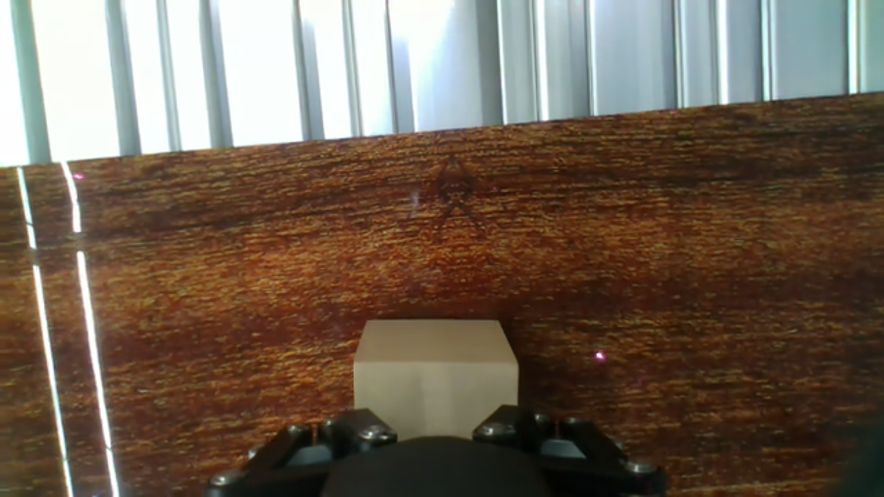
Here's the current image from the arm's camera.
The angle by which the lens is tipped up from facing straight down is 4°.
